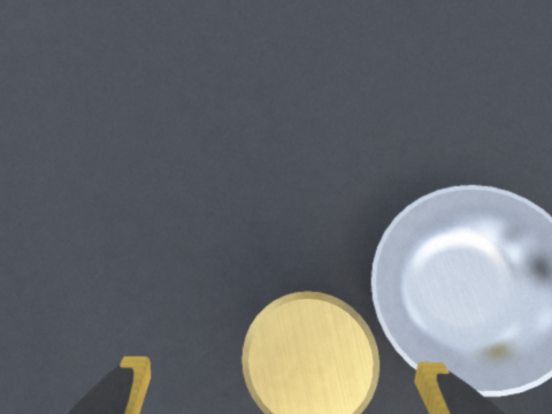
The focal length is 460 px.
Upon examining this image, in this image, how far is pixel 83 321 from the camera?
365 mm

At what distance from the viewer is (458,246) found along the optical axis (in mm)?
359

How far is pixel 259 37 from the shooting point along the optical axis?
40.5 cm

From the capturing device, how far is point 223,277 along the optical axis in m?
0.367

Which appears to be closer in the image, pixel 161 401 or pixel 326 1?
pixel 161 401

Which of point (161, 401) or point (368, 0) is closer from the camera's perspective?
point (161, 401)

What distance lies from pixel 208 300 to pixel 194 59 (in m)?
0.211

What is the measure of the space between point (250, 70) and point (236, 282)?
0.598 feet

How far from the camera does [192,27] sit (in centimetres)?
41.0

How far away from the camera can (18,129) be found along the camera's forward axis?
0.400 metres

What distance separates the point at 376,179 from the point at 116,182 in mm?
218

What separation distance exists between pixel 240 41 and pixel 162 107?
9.0 centimetres

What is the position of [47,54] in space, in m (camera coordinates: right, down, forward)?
(-0.211, -0.141, 0.412)

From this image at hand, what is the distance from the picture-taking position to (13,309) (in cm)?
36.9

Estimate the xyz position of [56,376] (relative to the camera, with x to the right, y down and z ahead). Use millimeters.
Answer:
(-176, 136, 358)

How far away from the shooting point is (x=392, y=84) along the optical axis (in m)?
0.391
